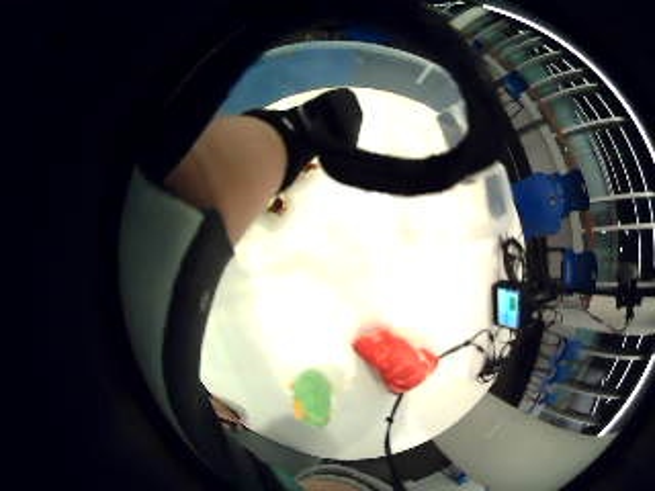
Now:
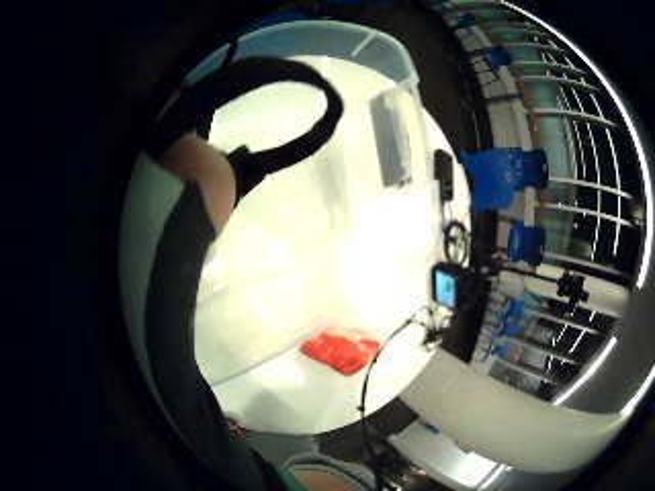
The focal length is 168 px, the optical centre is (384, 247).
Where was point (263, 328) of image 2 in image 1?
[316, 317]
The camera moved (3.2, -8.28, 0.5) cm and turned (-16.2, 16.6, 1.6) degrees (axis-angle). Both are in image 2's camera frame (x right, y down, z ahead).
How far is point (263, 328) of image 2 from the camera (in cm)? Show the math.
In image 1: (316, 317)
Lens distortion: too large to triangulate
Depth ≈ 20.0 cm
